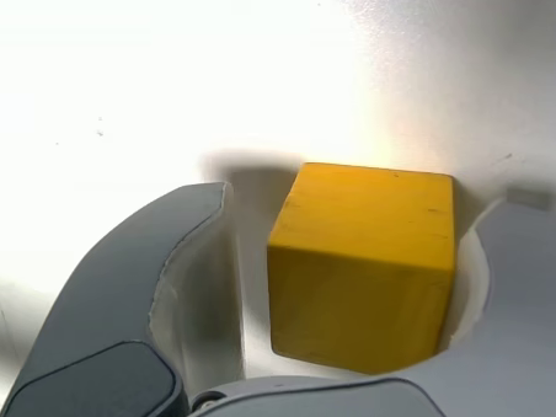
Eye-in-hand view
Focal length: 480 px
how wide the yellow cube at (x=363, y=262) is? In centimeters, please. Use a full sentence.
The width of the yellow cube at (x=363, y=262) is 4 centimeters.
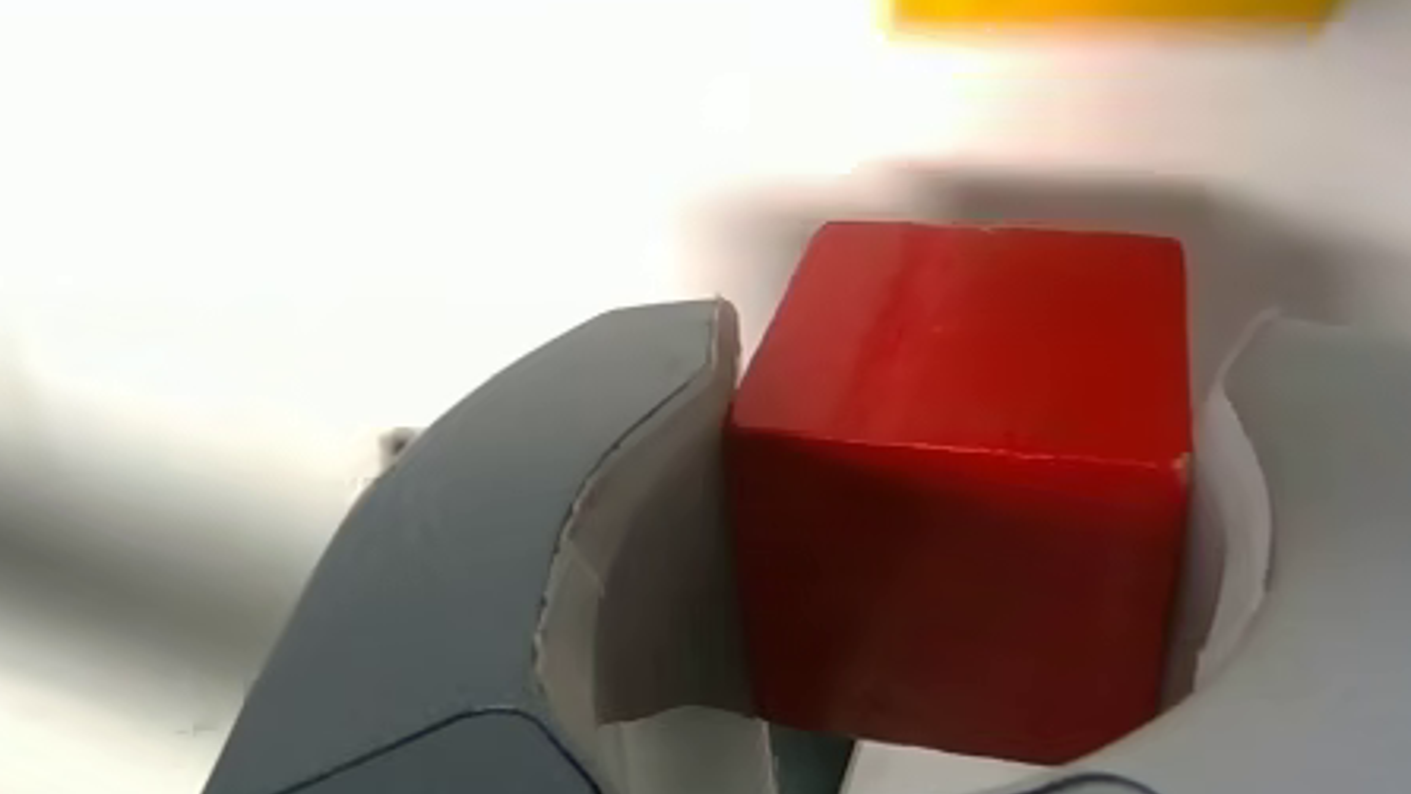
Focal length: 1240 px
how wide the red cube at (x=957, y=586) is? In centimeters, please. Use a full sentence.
The width of the red cube at (x=957, y=586) is 4 centimeters.
